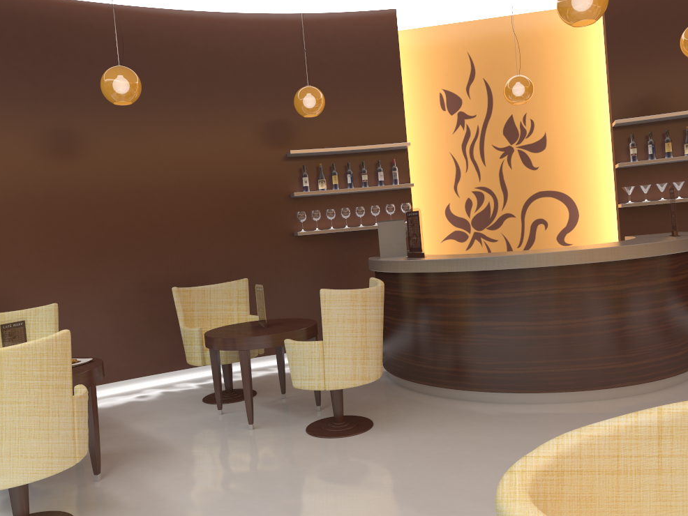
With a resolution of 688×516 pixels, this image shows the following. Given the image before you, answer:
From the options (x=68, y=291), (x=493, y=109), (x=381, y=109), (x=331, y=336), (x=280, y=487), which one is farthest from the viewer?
(x=493, y=109)

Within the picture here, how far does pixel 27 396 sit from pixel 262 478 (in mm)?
1378

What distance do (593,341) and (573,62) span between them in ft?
14.0

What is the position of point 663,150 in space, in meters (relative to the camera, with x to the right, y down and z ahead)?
(3.35, -1.13, 6.46)

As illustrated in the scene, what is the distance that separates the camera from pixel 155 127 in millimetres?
6271

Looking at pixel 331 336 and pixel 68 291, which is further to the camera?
pixel 68 291

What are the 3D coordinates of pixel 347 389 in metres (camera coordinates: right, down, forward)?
(0.03, 1.14, 5.39)

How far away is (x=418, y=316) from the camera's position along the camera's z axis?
4.95 metres

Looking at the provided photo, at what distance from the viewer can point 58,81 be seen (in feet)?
19.1

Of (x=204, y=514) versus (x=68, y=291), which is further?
(x=68, y=291)

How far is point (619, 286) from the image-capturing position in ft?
14.4

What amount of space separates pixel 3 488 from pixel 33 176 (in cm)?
367

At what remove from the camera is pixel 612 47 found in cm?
655

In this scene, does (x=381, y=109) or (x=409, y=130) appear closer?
(x=381, y=109)

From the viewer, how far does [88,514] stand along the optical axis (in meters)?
3.27

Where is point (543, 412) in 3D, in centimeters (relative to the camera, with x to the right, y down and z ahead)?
(138, 107, 429)

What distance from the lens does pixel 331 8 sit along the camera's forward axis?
6.90 metres

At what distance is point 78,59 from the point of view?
19.4 ft

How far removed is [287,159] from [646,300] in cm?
389

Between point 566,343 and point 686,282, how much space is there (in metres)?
1.15

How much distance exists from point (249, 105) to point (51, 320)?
3.11 m

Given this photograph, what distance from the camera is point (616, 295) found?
4393mm

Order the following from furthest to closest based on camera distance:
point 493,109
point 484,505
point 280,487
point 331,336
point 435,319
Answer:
point 493,109 > point 435,319 > point 331,336 > point 280,487 > point 484,505
